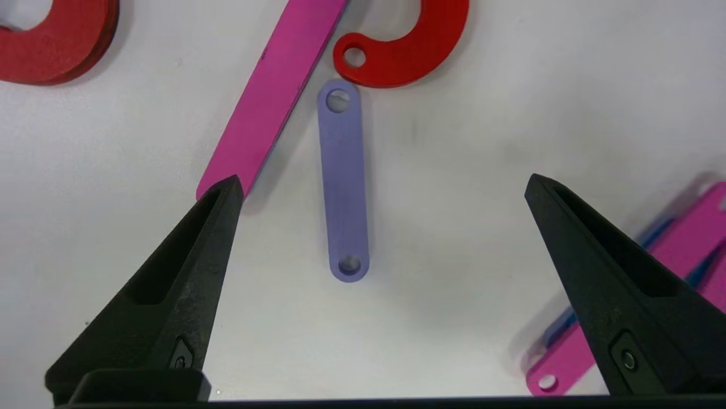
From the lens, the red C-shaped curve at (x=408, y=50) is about 0.152m away.
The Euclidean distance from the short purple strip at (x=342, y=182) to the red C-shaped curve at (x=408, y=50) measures 0.061m.
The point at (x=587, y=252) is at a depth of 0.089m.
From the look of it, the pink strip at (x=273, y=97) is 0.150m from the camera.
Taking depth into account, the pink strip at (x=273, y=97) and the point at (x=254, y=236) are 0.063m apart.
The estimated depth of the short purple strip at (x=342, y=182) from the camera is 0.161m.
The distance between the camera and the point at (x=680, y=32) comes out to 0.162m.
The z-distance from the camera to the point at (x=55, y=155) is 0.159m.
